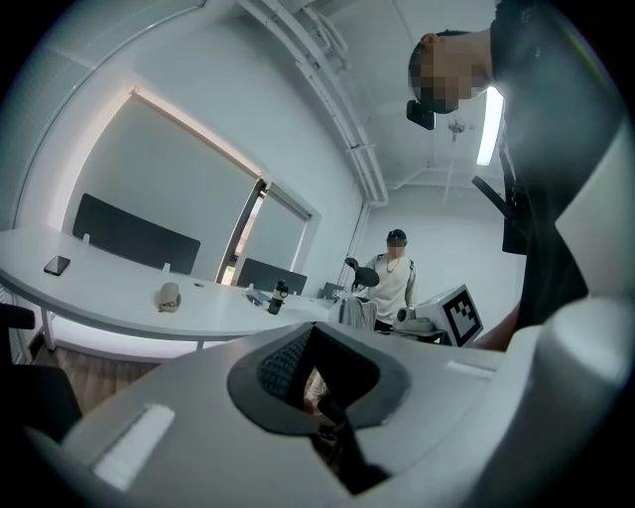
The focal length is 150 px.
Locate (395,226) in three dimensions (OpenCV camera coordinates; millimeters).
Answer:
(1531, -475, 2591)

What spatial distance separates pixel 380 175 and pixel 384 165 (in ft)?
2.29

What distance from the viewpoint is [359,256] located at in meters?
2.81

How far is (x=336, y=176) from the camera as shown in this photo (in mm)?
1957

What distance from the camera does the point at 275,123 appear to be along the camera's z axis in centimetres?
107.8

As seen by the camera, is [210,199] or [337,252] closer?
[210,199]

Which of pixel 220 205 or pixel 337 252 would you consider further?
pixel 337 252

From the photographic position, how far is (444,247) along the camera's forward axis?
2.05 meters

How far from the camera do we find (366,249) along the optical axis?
109.15 inches

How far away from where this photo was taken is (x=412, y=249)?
2330 millimetres

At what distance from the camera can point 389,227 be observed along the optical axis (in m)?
2.64

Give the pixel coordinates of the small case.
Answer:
(169, 296)

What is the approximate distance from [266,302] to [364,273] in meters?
0.70

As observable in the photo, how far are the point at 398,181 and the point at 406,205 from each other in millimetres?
543

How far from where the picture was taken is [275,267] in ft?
4.33

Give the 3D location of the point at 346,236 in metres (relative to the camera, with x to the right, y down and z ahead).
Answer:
(0.553, -0.259, 2.486)

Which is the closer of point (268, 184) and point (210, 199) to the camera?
point (210, 199)

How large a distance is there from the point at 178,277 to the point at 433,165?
11.896 ft
